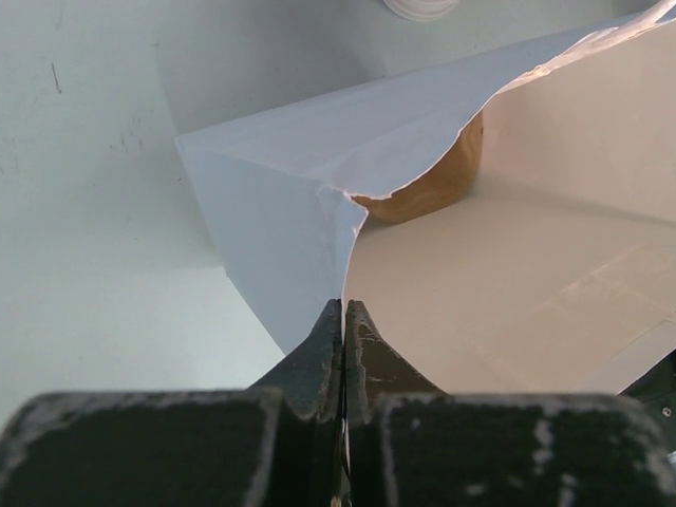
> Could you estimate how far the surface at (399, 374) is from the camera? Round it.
9 cm.
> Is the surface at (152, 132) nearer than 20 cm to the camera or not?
No.
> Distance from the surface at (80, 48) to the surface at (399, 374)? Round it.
41 cm.
